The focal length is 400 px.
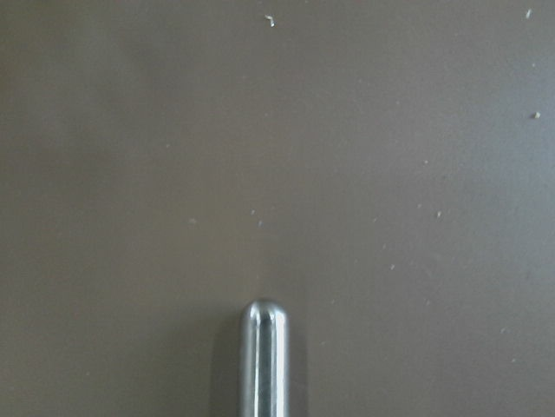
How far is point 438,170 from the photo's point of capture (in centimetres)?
24.0

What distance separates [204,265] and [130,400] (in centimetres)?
7.2

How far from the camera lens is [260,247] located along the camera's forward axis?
21.5 centimetres

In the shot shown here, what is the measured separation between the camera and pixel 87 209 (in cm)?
20.4

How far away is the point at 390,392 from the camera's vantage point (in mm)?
214

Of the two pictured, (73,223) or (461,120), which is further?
(461,120)

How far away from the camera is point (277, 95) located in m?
0.23

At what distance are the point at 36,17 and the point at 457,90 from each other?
245 mm

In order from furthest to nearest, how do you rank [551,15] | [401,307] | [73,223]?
[551,15] → [401,307] → [73,223]

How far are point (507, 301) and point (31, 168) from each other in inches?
10.61

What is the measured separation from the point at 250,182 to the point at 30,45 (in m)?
0.14

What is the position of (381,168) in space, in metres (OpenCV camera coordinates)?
(0.060, -0.025, 0.234)

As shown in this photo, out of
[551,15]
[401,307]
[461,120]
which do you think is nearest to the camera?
[401,307]

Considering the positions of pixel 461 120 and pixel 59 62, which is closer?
pixel 59 62

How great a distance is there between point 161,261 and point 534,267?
0.21 m

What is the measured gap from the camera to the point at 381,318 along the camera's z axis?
220 millimetres

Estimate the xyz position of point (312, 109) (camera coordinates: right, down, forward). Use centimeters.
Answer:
(2.0, -5.9, 23.3)

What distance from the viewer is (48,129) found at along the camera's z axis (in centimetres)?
20.7

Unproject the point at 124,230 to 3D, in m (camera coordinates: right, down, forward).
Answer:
(-0.078, 0.010, 0.205)

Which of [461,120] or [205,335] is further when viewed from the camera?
[461,120]

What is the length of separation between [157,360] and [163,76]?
0.487 ft

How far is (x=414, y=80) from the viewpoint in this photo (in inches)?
9.71

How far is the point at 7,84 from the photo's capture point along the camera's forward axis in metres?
0.21
